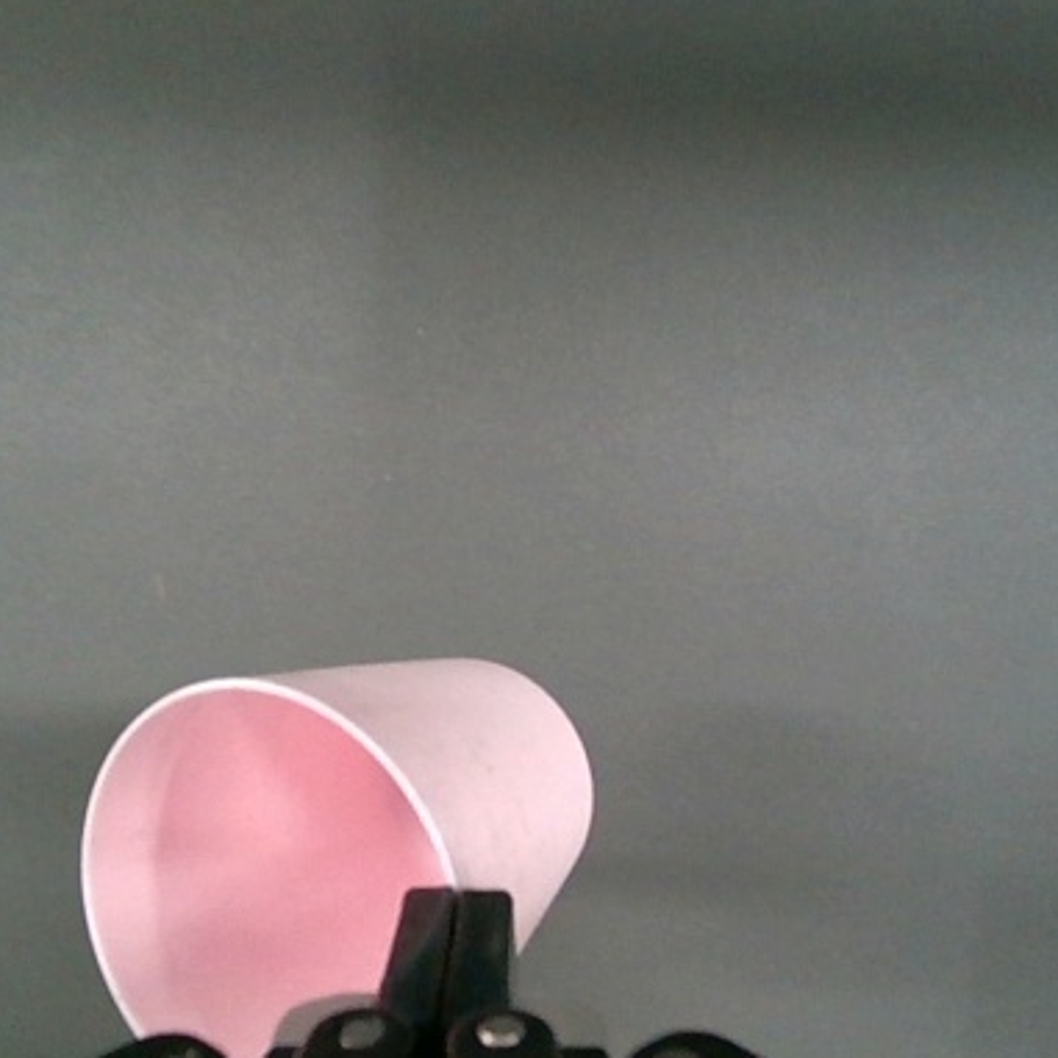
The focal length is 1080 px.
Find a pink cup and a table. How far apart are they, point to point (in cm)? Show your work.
Pink cup: pixel (340, 859), depth: about 22.9 cm
Table: pixel (942, 337), depth: about 33.1 cm
Offset across the image: about 21.8 cm
Depth offset = 33.1 - 22.9 = 10.2 cm
Total distance = sqrt(offset across the image^2 + depth offset^2) = sqrt(21.8^2 + 10.2^2) = 24.1 cm
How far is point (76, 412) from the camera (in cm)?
35.0
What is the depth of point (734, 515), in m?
0.338
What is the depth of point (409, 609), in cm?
34.6
